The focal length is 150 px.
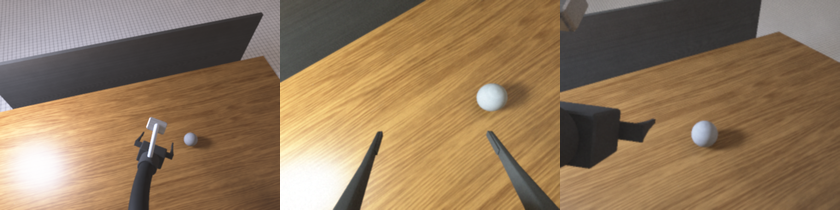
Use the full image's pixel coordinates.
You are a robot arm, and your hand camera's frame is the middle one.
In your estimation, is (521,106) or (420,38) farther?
(420,38)

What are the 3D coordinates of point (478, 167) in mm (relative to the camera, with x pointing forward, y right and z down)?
(293, 111, 118)

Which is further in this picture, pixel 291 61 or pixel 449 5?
pixel 291 61

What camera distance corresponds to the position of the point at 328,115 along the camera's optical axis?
36.3 cm

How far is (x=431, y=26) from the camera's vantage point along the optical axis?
0.442m

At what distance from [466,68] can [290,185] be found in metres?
0.457

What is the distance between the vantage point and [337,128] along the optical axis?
1.145ft

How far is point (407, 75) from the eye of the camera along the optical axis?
38.6cm

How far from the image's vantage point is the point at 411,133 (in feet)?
1.079

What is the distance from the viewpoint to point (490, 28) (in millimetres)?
420

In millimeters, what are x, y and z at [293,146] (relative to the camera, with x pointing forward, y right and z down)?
(342, -279, 91)

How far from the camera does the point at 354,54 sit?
427 mm

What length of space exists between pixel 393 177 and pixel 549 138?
1.032 feet

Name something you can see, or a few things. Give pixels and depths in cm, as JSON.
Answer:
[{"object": "ball", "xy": [491, 97], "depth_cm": 28.7}]

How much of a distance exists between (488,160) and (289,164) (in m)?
0.409

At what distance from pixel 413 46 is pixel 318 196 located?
1.314ft

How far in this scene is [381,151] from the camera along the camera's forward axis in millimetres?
321

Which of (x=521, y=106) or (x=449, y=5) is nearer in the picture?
(x=521, y=106)
